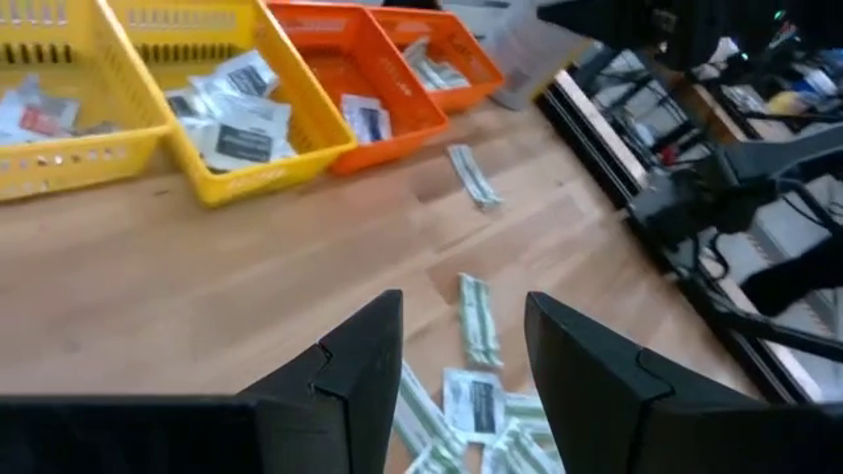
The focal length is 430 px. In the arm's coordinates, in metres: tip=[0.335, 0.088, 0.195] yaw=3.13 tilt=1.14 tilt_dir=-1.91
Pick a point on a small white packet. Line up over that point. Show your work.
Small white packet: at (472, 393)
Where the gripper would land: (244, 459)
Error right in the image ≈ 0.153 m
Error up in the image ≈ 0.063 m
Image right, in the arm's axes = (cos(yaw), sin(yaw)) = (cos(3.13), sin(3.13)) = (-1.000, 0.012)
Image up, in the arm's axes = (-sin(yaw), cos(yaw)) = (-0.012, -1.000)
Move = error right × image right + error up × image up = 0.153 × (-1.000, 0.012) + 0.063 × (-0.012, -1.000) = (-0.154, -0.061) m
Target = tip + move = (0.335, 0.088) + (-0.154, -0.061) = (0.181, 0.027) m
Distance to move = √((-0.154)² + (-0.061)²) = 0.166 m
Lined up before moving (within 0.02 m)? 0.166 ≥ 0.02, so no
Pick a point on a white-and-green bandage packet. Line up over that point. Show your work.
White-and-green bandage packet: at (481, 344)
Where the gripper would land: (244, 459)
Error right in the image ≈ 0.164 m
Error up in the image ≈ 0.106 m
Image right, in the arm's axes = (cos(yaw), sin(yaw)) = (cos(3.13), sin(3.13)) = (-1.000, 0.012)
Image up, in the arm's axes = (-sin(yaw), cos(yaw)) = (-0.012, -1.000)
Move = error right × image right + error up × image up = 0.164 × (-1.000, 0.012) + 0.106 × (-0.012, -1.000) = (-0.165, -0.104) m
Target = tip + move = (0.335, 0.088) + (-0.165, -0.104) = (0.170, -0.016) m
Distance to move = √((-0.165)² + (-0.104)²) = 0.195 m
Lined up before moving (within 0.02 m)? 0.195 ≥ 0.02, so no
